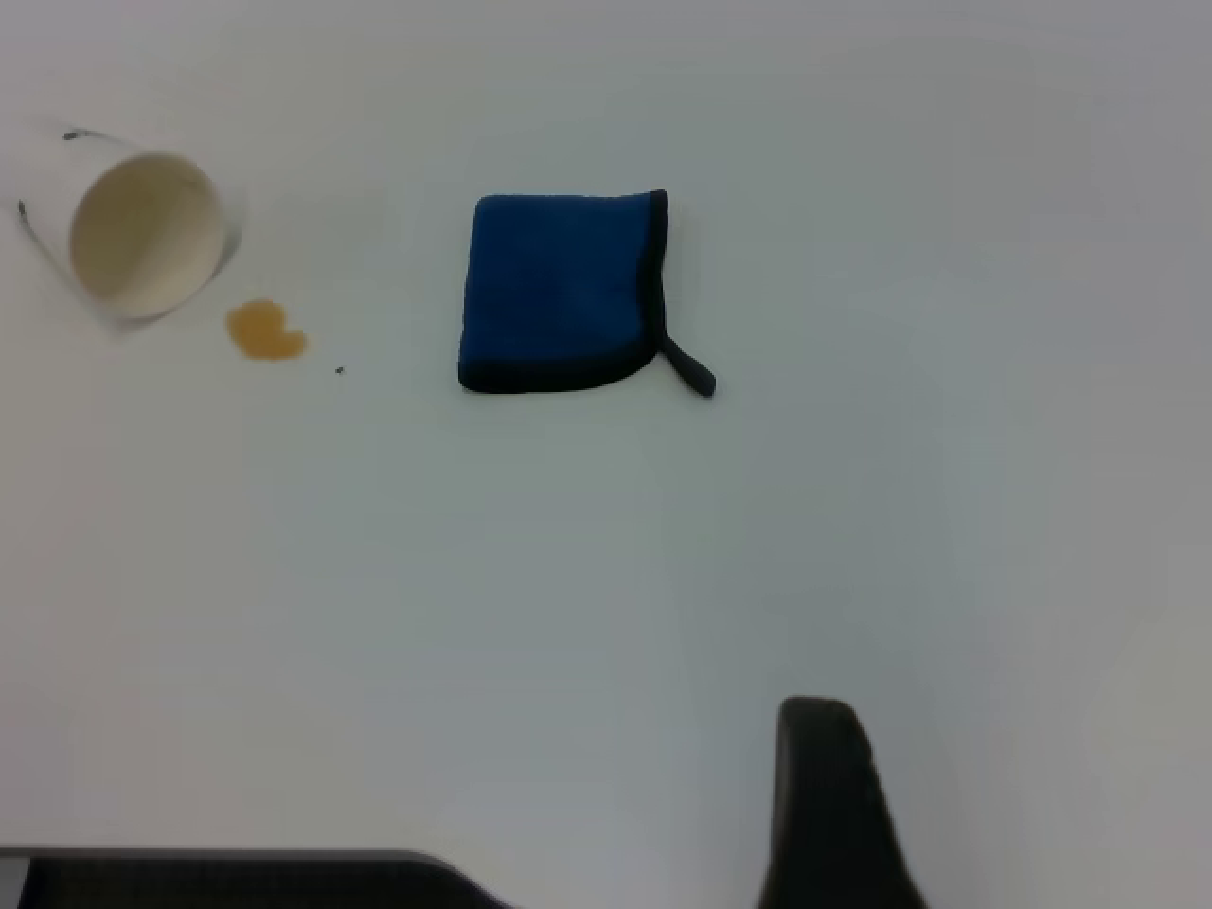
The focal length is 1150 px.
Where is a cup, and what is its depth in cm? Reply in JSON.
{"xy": [124, 216], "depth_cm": 61.8}
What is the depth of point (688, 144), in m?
0.67
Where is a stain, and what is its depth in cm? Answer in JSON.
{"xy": [258, 332], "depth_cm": 61.9}
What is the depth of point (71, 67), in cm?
74.5
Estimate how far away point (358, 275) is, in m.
0.64
